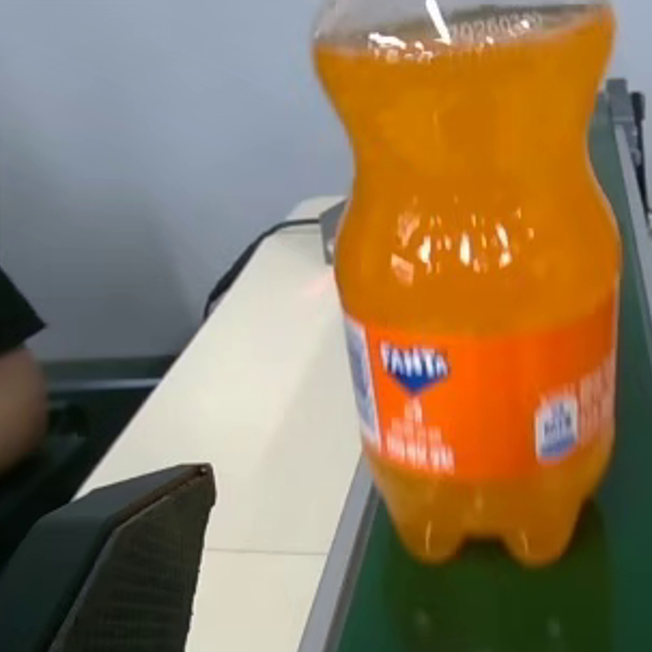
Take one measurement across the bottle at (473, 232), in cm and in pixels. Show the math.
Real size ≈ 5.7 cm
Edges: (340, 235), (615, 230)
Apparent size = √((615 − 340)² + (235 − 230)²) = 275 px
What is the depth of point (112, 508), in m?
0.079
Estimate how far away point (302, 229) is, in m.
0.630
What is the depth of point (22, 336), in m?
0.524
